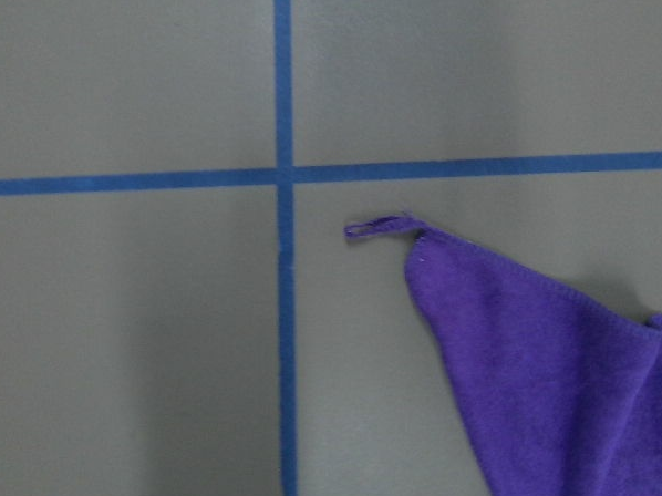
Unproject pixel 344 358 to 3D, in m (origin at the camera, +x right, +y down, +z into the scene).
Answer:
(0.008, 0.064, 0.295)

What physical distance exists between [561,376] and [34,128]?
339 millimetres

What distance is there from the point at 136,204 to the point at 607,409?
0.940 feet

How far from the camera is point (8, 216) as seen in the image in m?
0.307

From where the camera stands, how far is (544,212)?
0.949 feet

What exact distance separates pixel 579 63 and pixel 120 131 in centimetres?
26.7

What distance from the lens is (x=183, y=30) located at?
302 mm

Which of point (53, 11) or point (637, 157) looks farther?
point (53, 11)

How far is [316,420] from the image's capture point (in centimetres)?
29.5

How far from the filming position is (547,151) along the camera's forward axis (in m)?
0.289

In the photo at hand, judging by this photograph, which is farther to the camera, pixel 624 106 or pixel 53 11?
pixel 53 11

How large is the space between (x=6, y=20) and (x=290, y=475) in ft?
1.057

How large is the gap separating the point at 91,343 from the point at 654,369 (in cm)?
32.3

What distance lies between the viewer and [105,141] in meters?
0.304

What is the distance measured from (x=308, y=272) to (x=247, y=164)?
7.3 centimetres

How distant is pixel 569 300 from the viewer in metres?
0.284

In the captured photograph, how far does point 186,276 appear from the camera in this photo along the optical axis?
0.986ft

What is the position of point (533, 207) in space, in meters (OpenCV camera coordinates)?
(0.114, -0.023, 0.290)

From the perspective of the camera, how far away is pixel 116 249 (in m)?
0.303

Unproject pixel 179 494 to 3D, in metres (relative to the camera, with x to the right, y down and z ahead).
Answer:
(-0.089, 0.145, 0.299)
